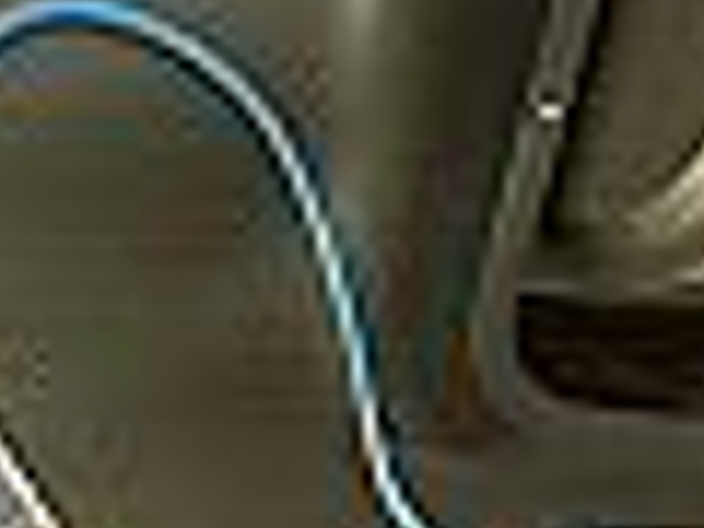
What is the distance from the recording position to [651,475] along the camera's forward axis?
0.997ft

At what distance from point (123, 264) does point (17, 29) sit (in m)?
0.053

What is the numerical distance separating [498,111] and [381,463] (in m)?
0.089

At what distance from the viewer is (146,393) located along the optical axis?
242mm

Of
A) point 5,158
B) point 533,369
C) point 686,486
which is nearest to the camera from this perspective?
point 5,158

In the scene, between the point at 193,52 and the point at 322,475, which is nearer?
the point at 193,52

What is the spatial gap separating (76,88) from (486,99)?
8.7 cm

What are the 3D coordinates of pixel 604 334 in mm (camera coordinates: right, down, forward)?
(73, 21, 303)

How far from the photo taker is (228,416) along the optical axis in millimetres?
252

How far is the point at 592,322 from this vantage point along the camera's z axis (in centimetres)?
30.7

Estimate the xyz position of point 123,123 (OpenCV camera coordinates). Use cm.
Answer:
(-4.8, -2.9, 22.4)

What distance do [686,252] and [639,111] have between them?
3.0cm

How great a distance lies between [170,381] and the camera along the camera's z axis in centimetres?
24.3

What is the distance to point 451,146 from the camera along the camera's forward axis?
0.790ft

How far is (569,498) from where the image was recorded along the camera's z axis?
0.296 meters

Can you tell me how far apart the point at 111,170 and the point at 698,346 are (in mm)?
183

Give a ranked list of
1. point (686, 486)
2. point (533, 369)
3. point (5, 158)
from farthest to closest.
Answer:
point (686, 486), point (533, 369), point (5, 158)

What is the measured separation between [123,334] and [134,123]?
0.155ft

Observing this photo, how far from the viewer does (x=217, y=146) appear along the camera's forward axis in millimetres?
233

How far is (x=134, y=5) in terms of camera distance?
0.221 meters

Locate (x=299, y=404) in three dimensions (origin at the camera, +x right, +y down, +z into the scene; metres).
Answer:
(-0.013, 0.035, 0.258)

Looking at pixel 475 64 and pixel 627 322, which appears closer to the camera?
pixel 475 64

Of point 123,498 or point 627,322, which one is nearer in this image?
point 123,498
